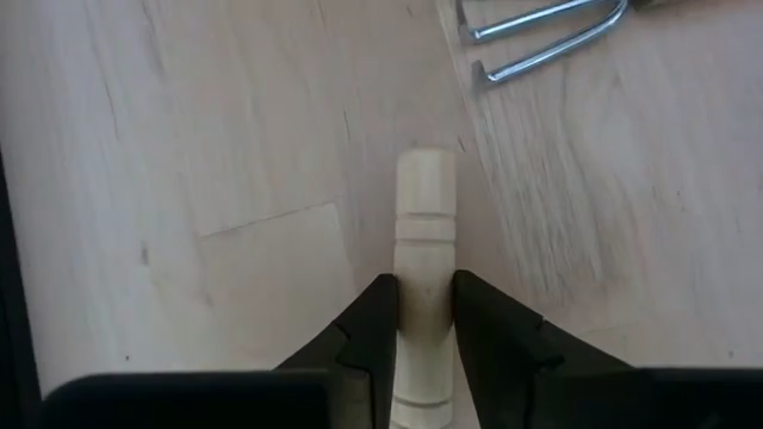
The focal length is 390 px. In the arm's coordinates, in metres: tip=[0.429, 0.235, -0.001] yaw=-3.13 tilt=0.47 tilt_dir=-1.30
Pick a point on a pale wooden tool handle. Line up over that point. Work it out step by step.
Pale wooden tool handle: pixel (425, 257)
Spot straight below the gripper: (420, 285)
Offset right in the picture ≈ 0.002 m
Offset up in the picture ≈ 0.008 m
Picture right, in the arm's axes = (cos(yaw), sin(yaw)) = (cos(-3.13), sin(-3.13)) = (-1.000, -0.012)
Picture up, in the arm's axes = (-sin(yaw), cos(yaw)) = (0.012, -1.000)
Move = offset right × picture right + offset up × picture up = 0.002 × (-1.000, -0.012) + 0.008 × (0.012, -1.000) = (-0.002, -0.008) m
Goal = tip + move = (0.429, 0.235) + (-0.002, -0.008) = (0.427, 0.227) m
Length of the move = √((-0.002)² + (-0.008)²) = 0.008 m
Lined up before the move (within 0.02 m)? 0.008 < 0.02, so yes
